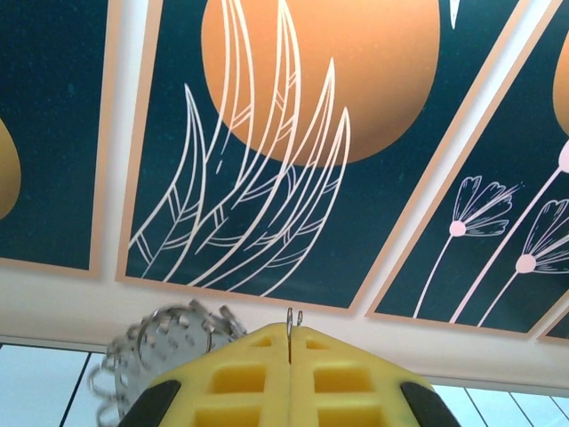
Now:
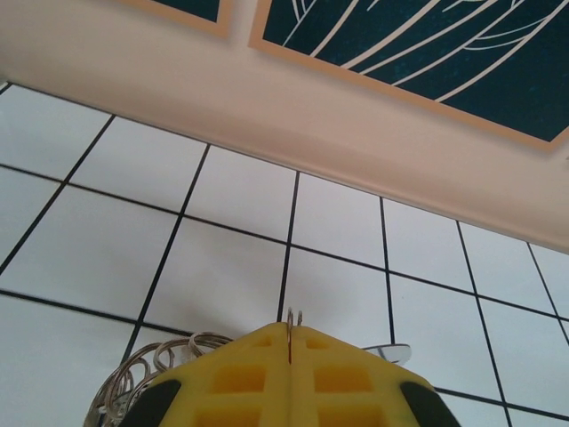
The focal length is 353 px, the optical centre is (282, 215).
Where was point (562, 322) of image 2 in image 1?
out of view
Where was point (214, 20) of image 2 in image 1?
[87, 269]
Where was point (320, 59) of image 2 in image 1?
[171, 282]
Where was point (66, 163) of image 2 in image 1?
out of view
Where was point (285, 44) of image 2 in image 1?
[143, 277]
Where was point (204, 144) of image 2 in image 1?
[85, 353]
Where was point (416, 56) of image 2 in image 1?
[237, 273]
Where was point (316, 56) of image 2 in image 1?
[168, 281]
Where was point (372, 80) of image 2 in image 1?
[212, 290]
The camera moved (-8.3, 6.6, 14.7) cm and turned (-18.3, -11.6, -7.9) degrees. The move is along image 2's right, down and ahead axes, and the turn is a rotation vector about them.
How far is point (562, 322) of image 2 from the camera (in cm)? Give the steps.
Same point in image 1: out of view, so can't triangulate
Depth ~ 36.5 cm
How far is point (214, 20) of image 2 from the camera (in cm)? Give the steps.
Same point in image 1: (87, 269)
Lens distortion: small
With the camera's turn undone = (87, 269) rotated by (18.3, 11.6, 7.9) degrees = (173, 135)
Shift in y = 135 - 20 = 115 px
Pixels from centre = 135 - 215 = -80 px
Depth = (focal length * move down - pixels from centre * move ahead) / shift = (353 * 6.6 - (-80) * 14.7) / 115 = (2329.8 - (-1176)) / 115 = 3505.8 / 115 = 30.5 cm
